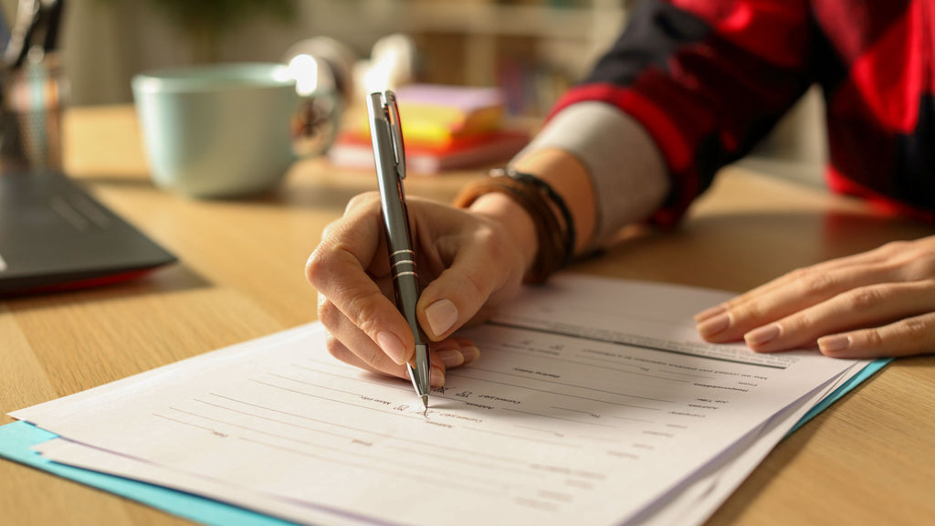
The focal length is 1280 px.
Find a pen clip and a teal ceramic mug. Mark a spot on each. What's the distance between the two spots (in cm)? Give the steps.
Pen clip: at (395, 131), depth: about 55.5 cm
Teal ceramic mug: at (217, 126), depth: about 80.7 cm
Gap in the image plane: about 13.0 cm
Depth gap = 80.7 - 55.5 = 25.2 cm
Straight-line distance = sqrt(gap in the image plane^2 + depth gap^2) = sqrt(13.0^2 + 25.2^2) = 28.4 cm
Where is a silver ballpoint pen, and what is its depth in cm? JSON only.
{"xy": [397, 225], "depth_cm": 53.4}
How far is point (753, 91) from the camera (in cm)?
76.7
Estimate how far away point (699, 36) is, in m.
0.763
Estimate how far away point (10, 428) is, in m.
0.482
